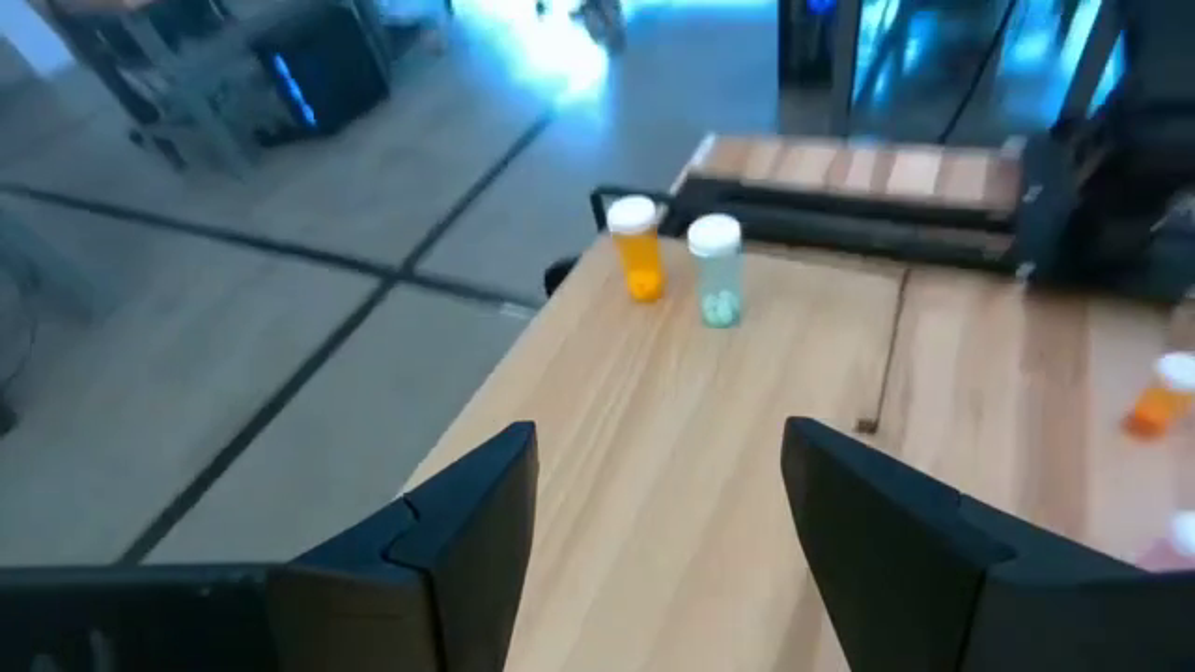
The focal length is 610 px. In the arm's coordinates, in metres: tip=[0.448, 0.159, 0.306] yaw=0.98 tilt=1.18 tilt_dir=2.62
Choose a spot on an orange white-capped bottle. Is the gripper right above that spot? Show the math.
Orange white-capped bottle: pixel (632, 211)
Where the gripper would land: below the picture
Error right in the picture ≈ -0.011 m
Error up in the picture ≈ 0.223 m
Picture right, in the arm's axes = (cos(yaw), sin(yaw)) = (cos(0.98), sin(0.98)) = (0.557, 0.830)
Picture up, in the arm's axes = (-sin(yaw), cos(yaw)) = (-0.830, 0.557)
Move = error right · picture right + error up · picture up = -0.011 · (0.557, 0.830) + 0.223 · (-0.830, 0.557) = (-0.191, 0.115) m
New position = tip + move = (0.448, 0.159) + (-0.191, 0.115) = (0.257, 0.274) m
Distance to move = √((-0.191)² + 0.115²) = 0.223 m
Lined up (within 0.02 m)? 0.223 ≥ 0.02, so no
